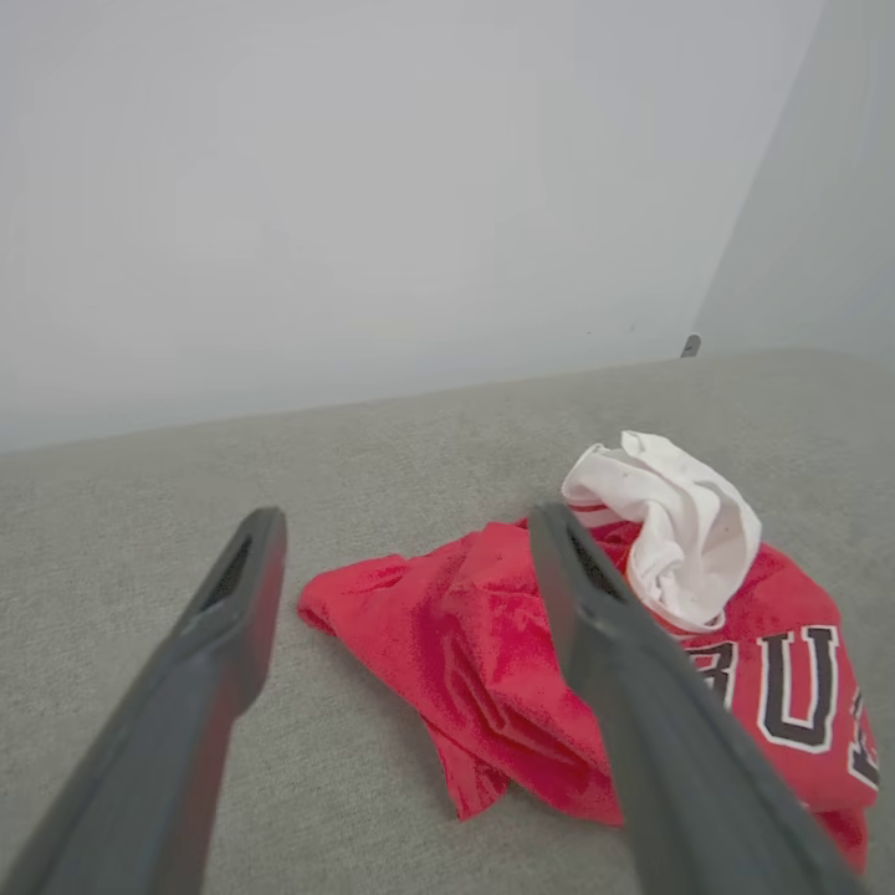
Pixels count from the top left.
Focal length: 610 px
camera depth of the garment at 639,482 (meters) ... 0.261
